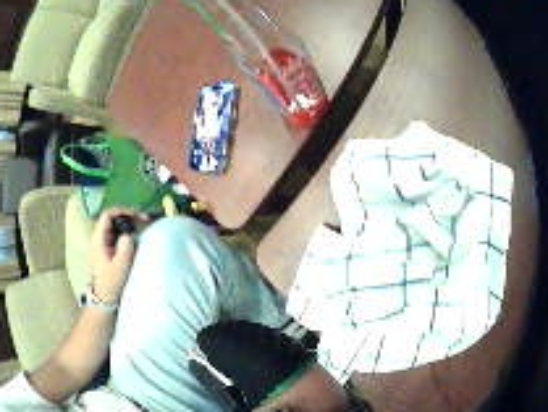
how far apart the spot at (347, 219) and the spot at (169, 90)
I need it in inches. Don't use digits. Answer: Sixteen inches
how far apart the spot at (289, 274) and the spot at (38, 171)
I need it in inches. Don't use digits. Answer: Seventy-eight inches
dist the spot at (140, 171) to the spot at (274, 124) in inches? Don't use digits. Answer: Twenty inches
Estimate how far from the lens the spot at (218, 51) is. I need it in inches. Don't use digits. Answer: Twelve inches
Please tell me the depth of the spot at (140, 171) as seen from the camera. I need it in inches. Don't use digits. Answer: Twenty-two inches
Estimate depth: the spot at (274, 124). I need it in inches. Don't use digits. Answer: Eleven inches
